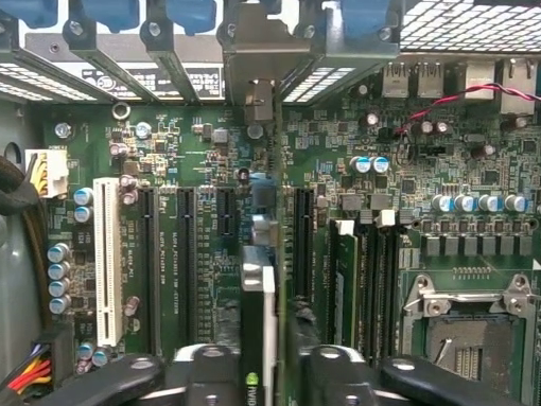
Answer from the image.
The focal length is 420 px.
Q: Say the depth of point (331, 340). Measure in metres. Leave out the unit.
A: 0.230
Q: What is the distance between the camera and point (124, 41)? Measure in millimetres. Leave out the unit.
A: 108
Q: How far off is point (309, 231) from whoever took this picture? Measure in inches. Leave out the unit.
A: 8.7
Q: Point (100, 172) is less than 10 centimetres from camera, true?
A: No.
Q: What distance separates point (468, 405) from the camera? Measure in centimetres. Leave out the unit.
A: 8.5
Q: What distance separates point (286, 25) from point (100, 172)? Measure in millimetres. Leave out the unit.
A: 142
